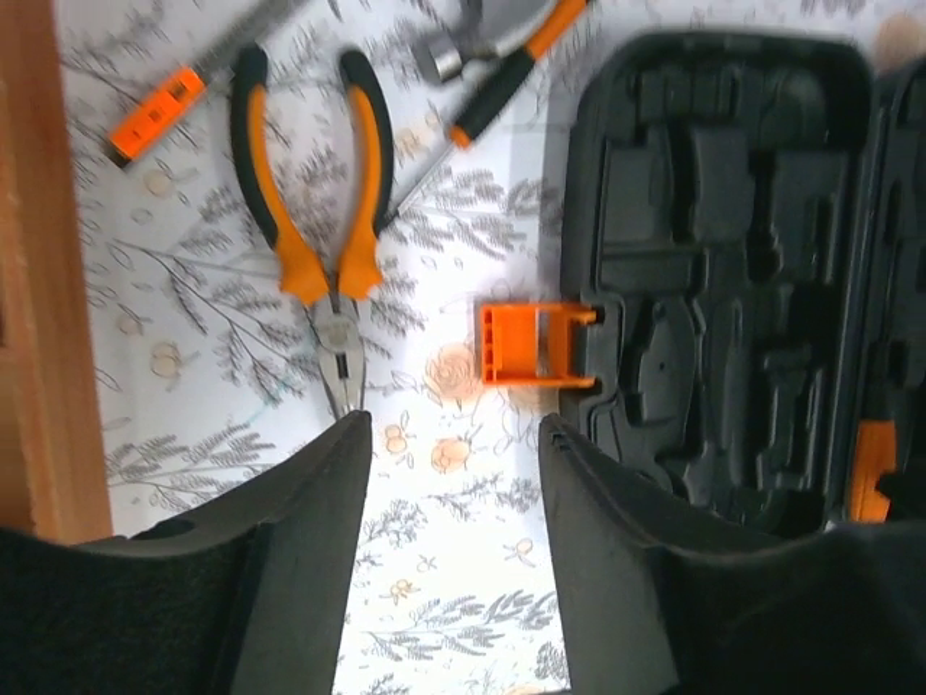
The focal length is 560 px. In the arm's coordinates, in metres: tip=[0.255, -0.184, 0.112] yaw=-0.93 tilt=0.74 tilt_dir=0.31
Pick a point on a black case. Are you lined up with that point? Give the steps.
Black case: pixel (744, 230)
Going straight down, the gripper lands at: (390, 357)
Error right in the image ≈ 0.156 m
Error up in the image ≈ 0.055 m
Image right, in the arm's axes = (cos(yaw), sin(yaw)) = (cos(-0.93), sin(-0.93)) = (0.598, -0.802)
Image up, in the arm's axes = (-sin(yaw), cos(yaw)) = (0.802, 0.598)
Move = error right × image right + error up × image up = 0.156 × (0.598, -0.802) + 0.055 × (0.802, 0.598) = (0.137, -0.092) m
New position = tip + move = (0.255, -0.184) + (0.137, -0.092) = (0.392, -0.276) m
Length of the move = √(0.137² + (-0.092)²) = 0.165 m
Lined up (within 0.02 m)? 0.165 ≥ 0.02, so no
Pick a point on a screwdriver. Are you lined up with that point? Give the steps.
Screwdriver: pixel (494, 94)
Going straight down, the gripper lands at: (390, 357)
Error right in the image ≈ 0.042 m
Error up in the image ≈ 0.108 m
Image right, in the arm's axes = (cos(yaw), sin(yaw)) = (cos(-0.93), sin(-0.93)) = (0.598, -0.802)
Image up, in the arm's axes = (-sin(yaw), cos(yaw)) = (0.802, 0.598)
Move = error right × image right + error up × image up = 0.042 × (0.598, -0.802) + 0.108 × (0.802, 0.598) = (0.112, 0.031) m
New position = tip + move = (0.255, -0.184) + (0.112, 0.031) = (0.367, -0.153) m
Length of the move = √(0.112² + 0.031²) = 0.116 m
Lined up (within 0.02 m)? 0.116 ≥ 0.02, so no
